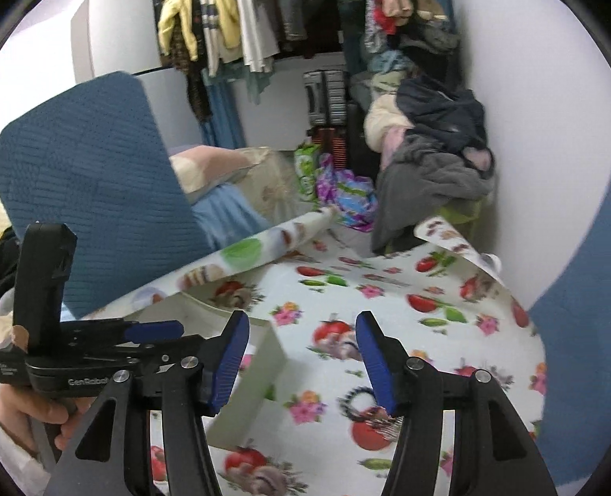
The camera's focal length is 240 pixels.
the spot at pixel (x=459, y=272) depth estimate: 50.8 centimetres.
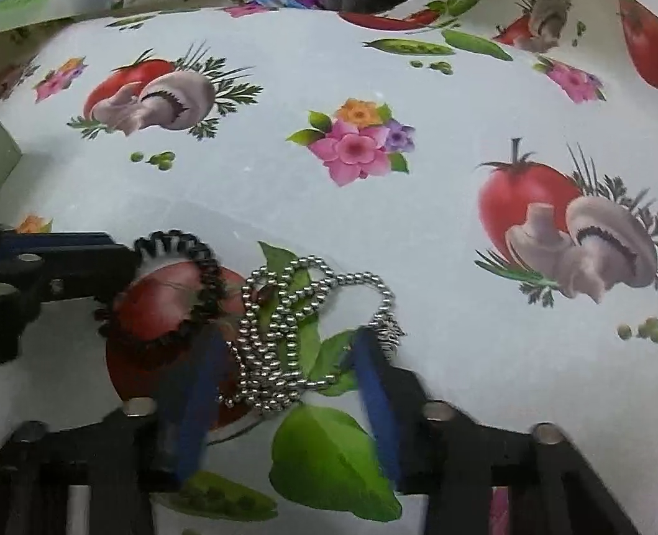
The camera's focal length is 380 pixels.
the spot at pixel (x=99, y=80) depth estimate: 20.7 centimetres.
